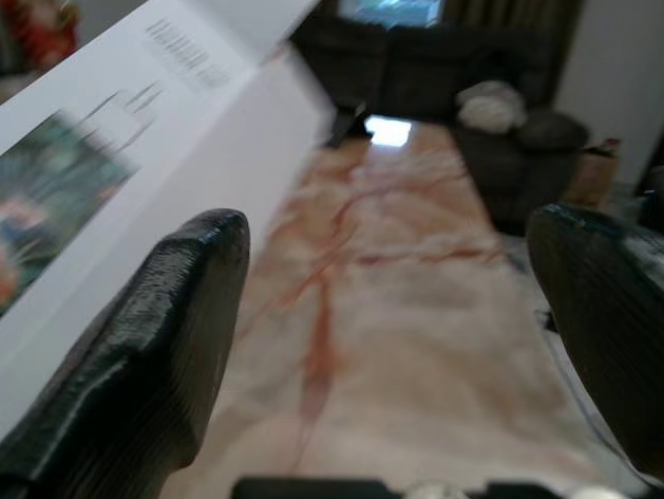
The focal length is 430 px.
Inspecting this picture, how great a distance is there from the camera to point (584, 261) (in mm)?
79

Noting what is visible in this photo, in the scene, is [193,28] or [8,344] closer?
[8,344]

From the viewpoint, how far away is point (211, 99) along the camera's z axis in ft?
0.588

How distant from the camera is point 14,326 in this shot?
12.1cm

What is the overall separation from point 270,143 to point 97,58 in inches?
3.07

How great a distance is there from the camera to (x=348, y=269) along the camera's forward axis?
348 millimetres

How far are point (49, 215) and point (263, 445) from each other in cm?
13.7

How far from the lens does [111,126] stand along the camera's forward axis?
0.152 meters

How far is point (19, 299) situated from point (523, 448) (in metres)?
0.224

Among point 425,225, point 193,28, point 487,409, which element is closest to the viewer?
point 193,28

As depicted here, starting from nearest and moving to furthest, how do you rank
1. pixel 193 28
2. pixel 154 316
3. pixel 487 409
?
pixel 154 316 → pixel 193 28 → pixel 487 409

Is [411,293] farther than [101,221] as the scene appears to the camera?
Yes

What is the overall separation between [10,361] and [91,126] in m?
0.080

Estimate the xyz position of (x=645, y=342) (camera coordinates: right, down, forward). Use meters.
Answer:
(0.047, 0.014, 0.065)

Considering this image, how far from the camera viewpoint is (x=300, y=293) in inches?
12.30

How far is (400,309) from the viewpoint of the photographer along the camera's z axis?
1.008 feet

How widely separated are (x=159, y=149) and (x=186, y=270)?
0.109 metres

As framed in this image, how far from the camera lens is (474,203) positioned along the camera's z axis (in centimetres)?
50.0

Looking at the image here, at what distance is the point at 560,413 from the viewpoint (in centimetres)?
23.7

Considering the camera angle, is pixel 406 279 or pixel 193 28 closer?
pixel 193 28

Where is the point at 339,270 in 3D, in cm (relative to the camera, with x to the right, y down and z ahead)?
(0.5, 1.6, 34.5)

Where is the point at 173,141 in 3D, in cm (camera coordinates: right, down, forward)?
(-6.1, -4.2, 16.3)

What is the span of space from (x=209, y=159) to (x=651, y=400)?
15.7 centimetres
